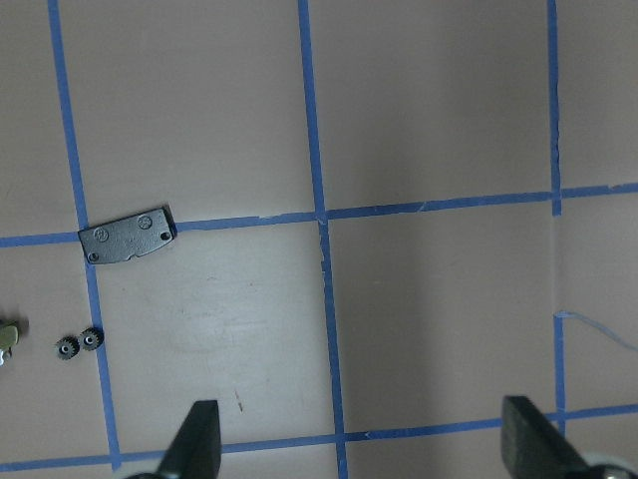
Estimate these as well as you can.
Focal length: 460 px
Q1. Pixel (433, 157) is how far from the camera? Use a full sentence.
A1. The range from the camera to pixel (433, 157) is 0.468 m.

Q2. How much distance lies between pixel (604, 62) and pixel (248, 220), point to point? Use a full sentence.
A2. Measured in 3D, the distance from pixel (604, 62) to pixel (248, 220) is 0.391 m.

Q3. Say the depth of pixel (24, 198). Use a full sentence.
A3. From the look of it, pixel (24, 198) is 0.461 m from the camera.

